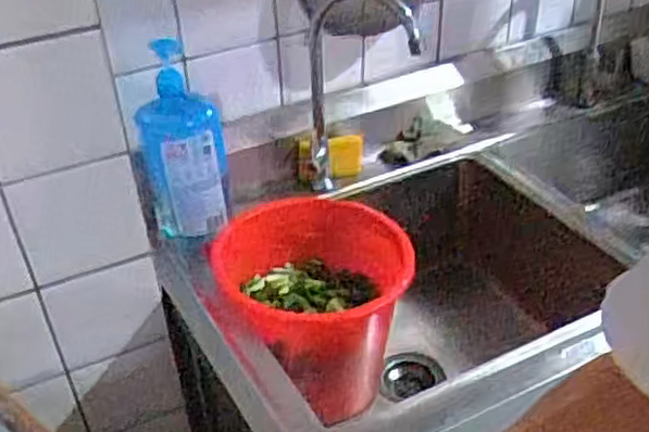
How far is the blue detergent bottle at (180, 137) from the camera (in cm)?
104.2
